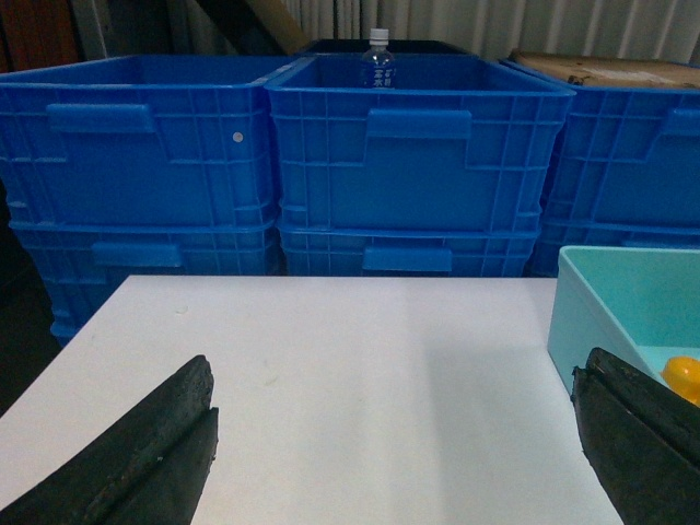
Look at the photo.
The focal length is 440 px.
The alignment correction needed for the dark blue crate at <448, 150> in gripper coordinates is 3.5 inches right and 2.3 inches down.
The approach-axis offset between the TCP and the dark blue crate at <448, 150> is 15.6 inches.
